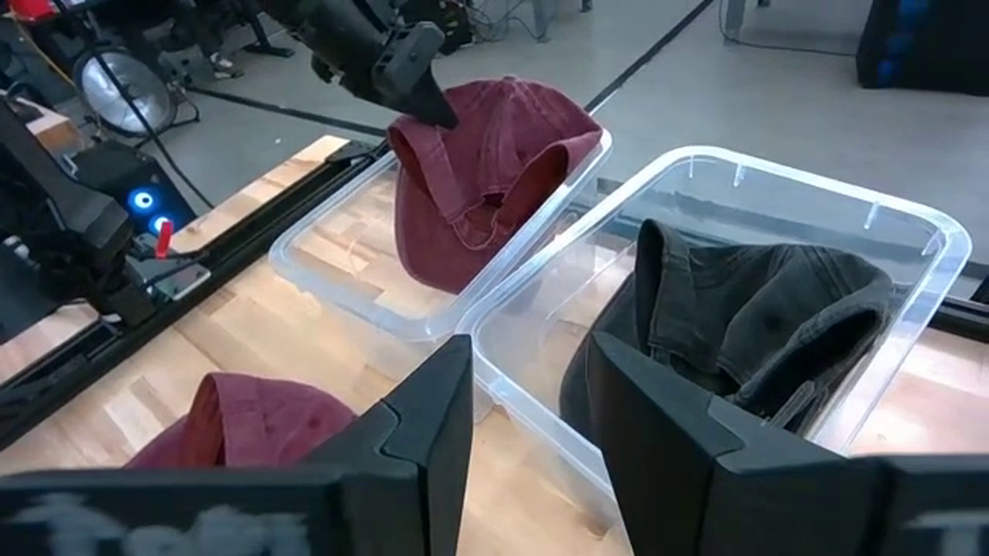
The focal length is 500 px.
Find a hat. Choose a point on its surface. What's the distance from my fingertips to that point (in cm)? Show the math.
Where the fingertips would meet: at (540, 361), depth ≈ 10.9 cm
Hat: at (486, 169), depth ≈ 46.4 cm
Forward = object depth − fingertip depth = 46.4 − 10.9 = 35.5 cm
Right of the fingertips ≈ -1.6 cm
Down from the fingertips ≈ -11.7 cm
Straight-line distance = √(forward² + right² + down²) = √(35.5² + (-1.6)² + (-11.7)²) = 37.4 cm
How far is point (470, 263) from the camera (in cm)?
45.5
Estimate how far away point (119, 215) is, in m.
0.51
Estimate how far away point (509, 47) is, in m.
3.47
